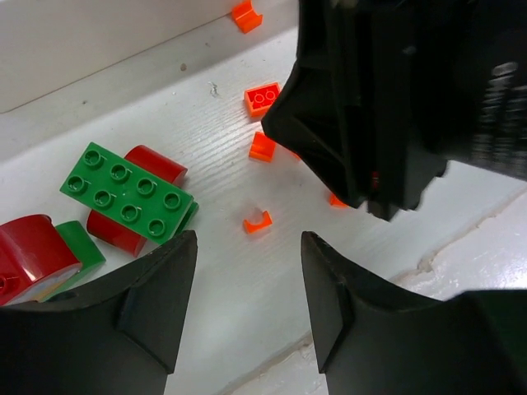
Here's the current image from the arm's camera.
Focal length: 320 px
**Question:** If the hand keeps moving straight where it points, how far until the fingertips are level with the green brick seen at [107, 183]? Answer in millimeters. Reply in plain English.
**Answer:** To be level with the green brick seen at [107, 183], the gripper must still advance 34 millimeters.

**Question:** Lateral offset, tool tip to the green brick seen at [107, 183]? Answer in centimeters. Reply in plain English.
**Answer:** Measured sideways from the fingers, the position of the green brick seen at [107, 183] is 7.8 centimeters left.

